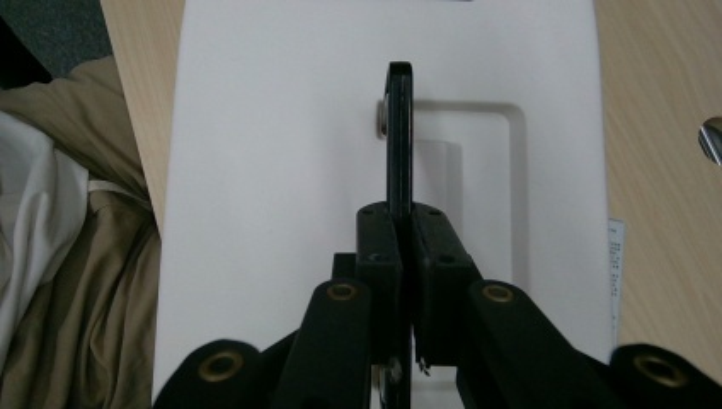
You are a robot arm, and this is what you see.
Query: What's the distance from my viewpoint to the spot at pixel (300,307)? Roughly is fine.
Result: 0.13 m
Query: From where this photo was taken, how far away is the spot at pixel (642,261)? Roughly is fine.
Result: 0.33 m
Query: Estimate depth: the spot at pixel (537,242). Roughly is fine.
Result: 0.14 m
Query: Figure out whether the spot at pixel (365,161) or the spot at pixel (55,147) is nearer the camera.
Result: the spot at pixel (365,161)
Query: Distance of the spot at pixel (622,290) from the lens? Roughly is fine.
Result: 0.32 m
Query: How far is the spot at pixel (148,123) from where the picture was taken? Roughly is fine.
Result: 0.33 m
